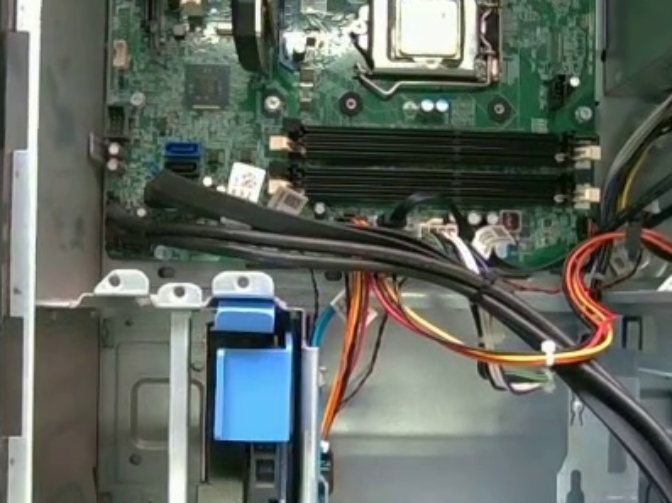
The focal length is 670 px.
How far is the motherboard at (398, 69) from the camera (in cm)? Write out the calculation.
True size ≈ 24.3 cm
Edges: (108, 60), (594, 76)
Size in pixels = √((594 − 108)² + (76 − 60)²) = 486 px
Depth = focal length × true size / size in pixels = 670 × 24.3 / 486 = 33.5 cm
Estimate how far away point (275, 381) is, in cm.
19.0
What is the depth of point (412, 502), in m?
0.349
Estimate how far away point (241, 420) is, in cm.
18.9
